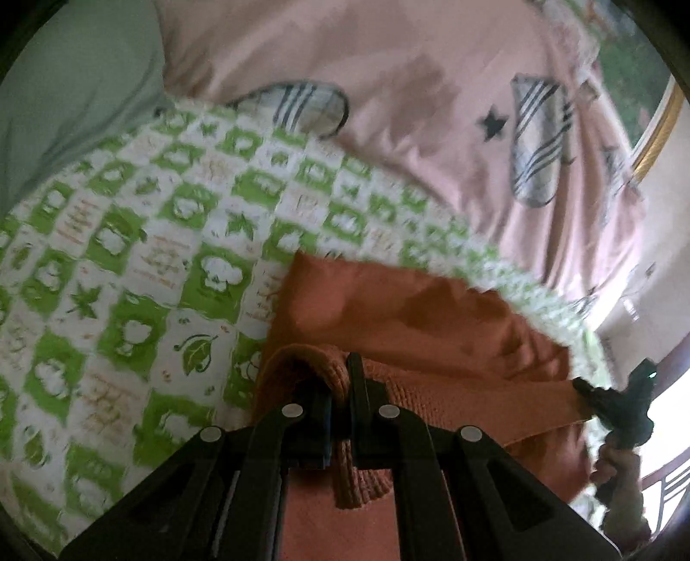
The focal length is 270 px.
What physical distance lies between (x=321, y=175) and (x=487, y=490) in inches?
10.36

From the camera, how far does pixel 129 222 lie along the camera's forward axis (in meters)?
0.133

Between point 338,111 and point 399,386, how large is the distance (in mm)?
278

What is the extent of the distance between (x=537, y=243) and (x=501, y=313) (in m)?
0.245

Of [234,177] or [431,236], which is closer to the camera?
[234,177]

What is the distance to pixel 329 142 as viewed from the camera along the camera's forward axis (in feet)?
0.912

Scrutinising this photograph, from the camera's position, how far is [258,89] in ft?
0.719

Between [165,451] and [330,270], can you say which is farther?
[330,270]

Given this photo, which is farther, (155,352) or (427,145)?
(427,145)

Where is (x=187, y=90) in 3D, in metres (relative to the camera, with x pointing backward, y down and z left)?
(-0.203, -0.230, 0.175)

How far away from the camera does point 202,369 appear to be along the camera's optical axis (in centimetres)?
12.6

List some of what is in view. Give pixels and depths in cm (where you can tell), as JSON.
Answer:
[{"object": "pink quilt", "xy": [431, 108], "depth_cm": 22.8}, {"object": "grey-green pillow", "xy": [65, 95]}, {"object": "green-and-white checked sheet", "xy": [130, 259], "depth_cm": 12.6}, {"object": "rust-orange knit garment", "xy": [431, 328], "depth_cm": 20.6}]

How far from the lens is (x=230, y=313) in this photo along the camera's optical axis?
0.482 ft

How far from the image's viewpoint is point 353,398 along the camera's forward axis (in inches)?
3.45

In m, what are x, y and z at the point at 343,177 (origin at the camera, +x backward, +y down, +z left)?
(-0.262, -0.118, -0.005)

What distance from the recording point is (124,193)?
137 millimetres

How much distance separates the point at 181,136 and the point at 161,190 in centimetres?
7.9

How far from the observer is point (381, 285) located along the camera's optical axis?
0.207 m
